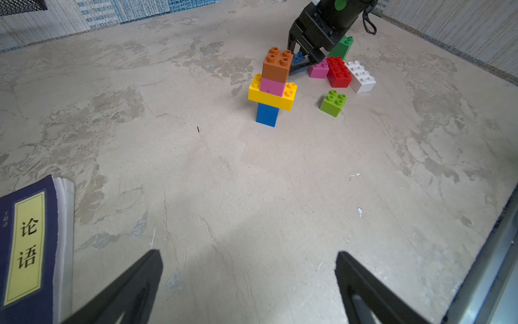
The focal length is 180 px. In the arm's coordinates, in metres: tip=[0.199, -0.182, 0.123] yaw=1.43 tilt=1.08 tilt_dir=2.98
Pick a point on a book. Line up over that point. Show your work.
Book: at (36, 209)
Spot straight below the gripper: (245, 274)
Error right in the image ≈ -0.219 m
Error up in the image ≈ 0.052 m
Image right, in the arm's axes = (cos(yaw), sin(yaw)) = (cos(1.43), sin(1.43)) = (0.140, 0.990)
Image up, in the arm's axes = (-sin(yaw), cos(yaw)) = (-0.990, 0.140)
Move = error right * image right + error up * image up = -0.219 * (0.140, 0.990) + 0.052 * (-0.990, 0.140) = (-0.082, -0.210) m
Target = tip + move = (0.199, -0.182) + (-0.082, -0.210) = (0.117, -0.392) m
Distance to move = sqrt((-0.082)^2 + (-0.210)^2) = 0.225 m
Lined up before moving (within 0.02 m)? 0.225 >= 0.02, so no
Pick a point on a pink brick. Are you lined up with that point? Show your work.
Pink brick: at (319, 70)
Spot straight below the gripper: (245, 274)
Error right in the image ≈ 0.135 m
Error up in the image ≈ 0.311 m
Image right, in the arm's axes = (cos(yaw), sin(yaw)) = (cos(1.43), sin(1.43)) = (0.140, 0.990)
Image up, in the arm's axes = (-sin(yaw), cos(yaw)) = (-0.990, 0.140)
Move = error right * image right + error up * image up = 0.135 * (0.140, 0.990) + 0.311 * (-0.990, 0.140) = (-0.289, 0.177) m
Target = tip + move = (0.199, -0.182) + (-0.289, 0.177) = (-0.090, -0.005) m
Distance to move = sqrt((-0.289)^2 + 0.177^2) = 0.339 m
Lined up (within 0.02 m)? 0.339 >= 0.02, so no
